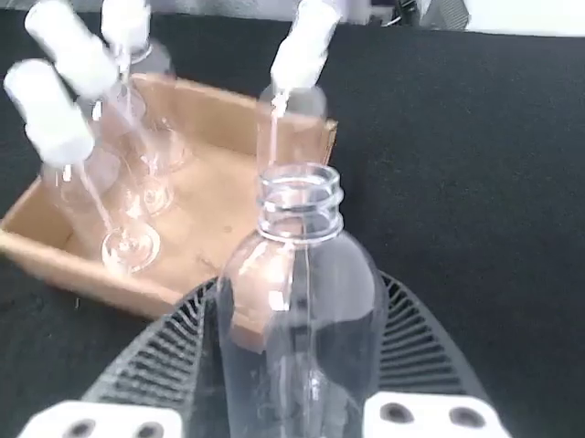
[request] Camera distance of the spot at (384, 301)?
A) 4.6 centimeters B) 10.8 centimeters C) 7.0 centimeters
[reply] B) 10.8 centimeters
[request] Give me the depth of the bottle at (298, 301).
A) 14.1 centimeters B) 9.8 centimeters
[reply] B) 9.8 centimeters
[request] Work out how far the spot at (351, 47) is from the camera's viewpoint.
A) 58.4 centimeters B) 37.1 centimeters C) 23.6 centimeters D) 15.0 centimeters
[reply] B) 37.1 centimeters
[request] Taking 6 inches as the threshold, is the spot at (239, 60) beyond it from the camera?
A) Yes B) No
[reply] A) Yes
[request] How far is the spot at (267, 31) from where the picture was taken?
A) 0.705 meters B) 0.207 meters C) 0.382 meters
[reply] C) 0.382 meters
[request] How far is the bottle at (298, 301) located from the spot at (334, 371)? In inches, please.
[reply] 0.8 inches
